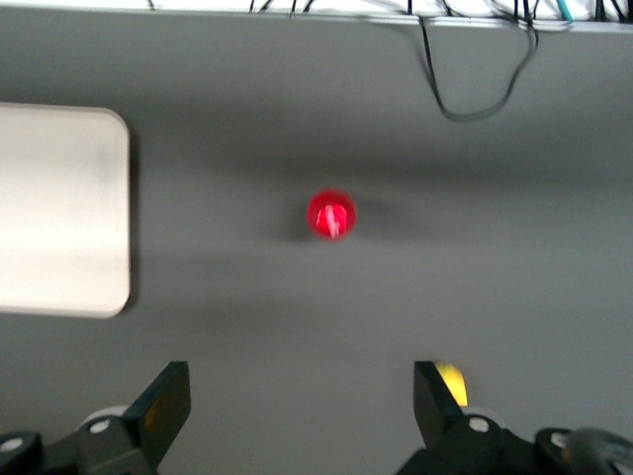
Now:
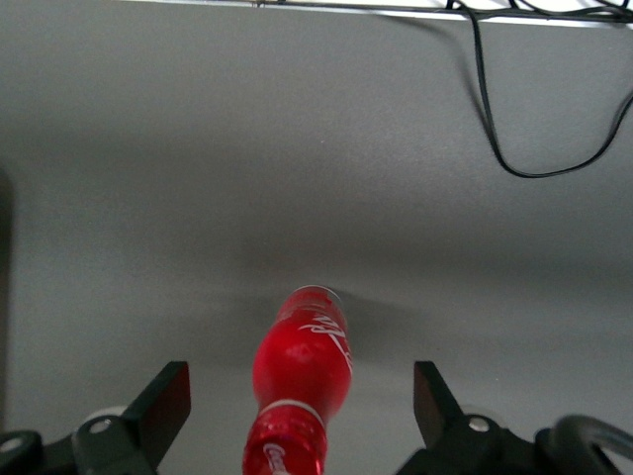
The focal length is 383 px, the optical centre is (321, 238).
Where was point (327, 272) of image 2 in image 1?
[338, 182]
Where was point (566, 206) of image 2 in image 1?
[482, 137]
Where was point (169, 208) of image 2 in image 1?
[239, 145]
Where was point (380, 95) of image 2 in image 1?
[367, 71]
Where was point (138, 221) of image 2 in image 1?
[219, 153]
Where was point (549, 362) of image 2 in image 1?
[474, 234]
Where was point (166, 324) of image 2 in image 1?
[239, 218]
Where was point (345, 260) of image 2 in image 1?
[349, 174]
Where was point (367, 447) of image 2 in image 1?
[365, 290]
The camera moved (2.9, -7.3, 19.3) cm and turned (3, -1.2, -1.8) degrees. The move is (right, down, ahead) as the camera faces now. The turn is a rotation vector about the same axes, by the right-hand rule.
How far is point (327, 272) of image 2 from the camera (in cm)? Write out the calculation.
In image 1: (338, 182)
Lens distortion: small
With the camera's turn undone = (338, 182) rotated by (-3, 1.2, 1.8) degrees = (347, 203)
Shift in y = 203 - 272 = -69 px
Pixels from centre = 203 - 238 = -35 px
Depth = (focal length · move down - pixels from centre · move ahead) / shift = (383 · (-7.3) - (-35) · 19.3) / (-69) = (-2795.9 - (-675.5)) / (-69) = -2120.4 / (-69) = 30.7 cm
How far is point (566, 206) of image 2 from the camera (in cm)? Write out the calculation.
In image 1: (482, 137)
Lens distortion: small
With the camera's turn undone = (482, 137) rotated by (-3, 1.2, 1.8) degrees = (492, 163)
Shift in x = 492 - 566 = -74 px
Pixels from centre = 492 - 321 = 171 px
Depth = (focal length · move right - pixels from centre · move ahead) / shift = (383 · 2.9 - 171 · 19.3) / (-74) = (1110.7 - 3300.3) / (-74) = -2189.6 / (-74) = 29.6 cm
